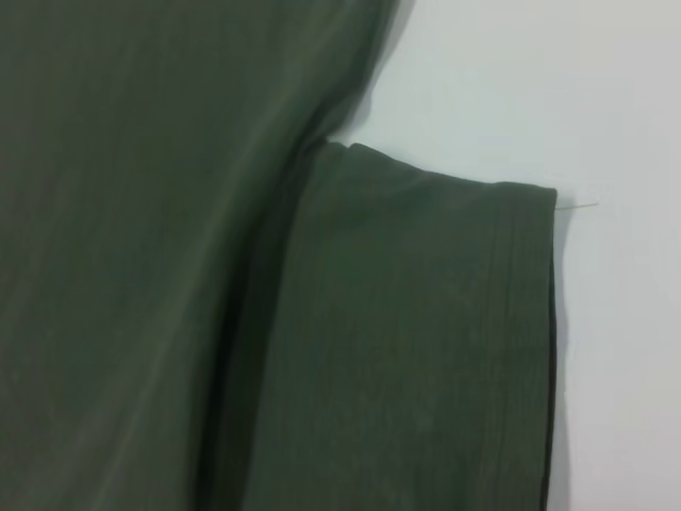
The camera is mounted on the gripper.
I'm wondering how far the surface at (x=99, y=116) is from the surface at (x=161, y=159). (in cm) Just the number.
4.0
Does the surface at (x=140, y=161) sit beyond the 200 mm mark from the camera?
yes
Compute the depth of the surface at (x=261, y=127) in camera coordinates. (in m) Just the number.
0.279
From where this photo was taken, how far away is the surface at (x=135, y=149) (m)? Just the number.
0.288
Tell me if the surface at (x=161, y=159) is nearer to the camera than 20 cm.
no
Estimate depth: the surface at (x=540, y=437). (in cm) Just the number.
21.1
